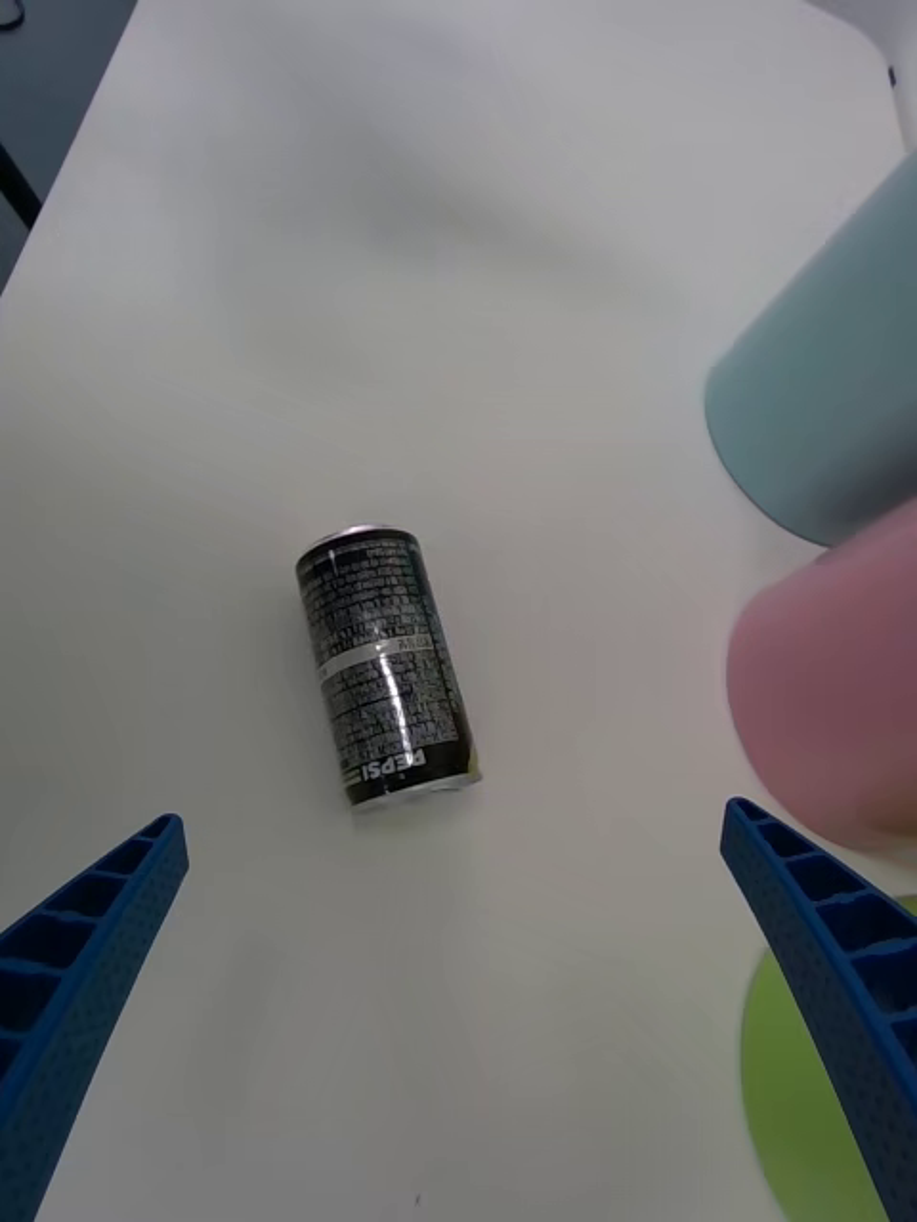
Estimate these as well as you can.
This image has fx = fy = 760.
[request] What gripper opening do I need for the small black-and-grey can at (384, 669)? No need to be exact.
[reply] 0.05 m
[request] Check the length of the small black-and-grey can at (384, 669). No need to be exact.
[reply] 0.10 m
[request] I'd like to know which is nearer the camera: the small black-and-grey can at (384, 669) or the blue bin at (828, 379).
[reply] The small black-and-grey can
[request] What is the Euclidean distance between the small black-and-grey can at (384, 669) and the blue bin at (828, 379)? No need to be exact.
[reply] 0.27 m
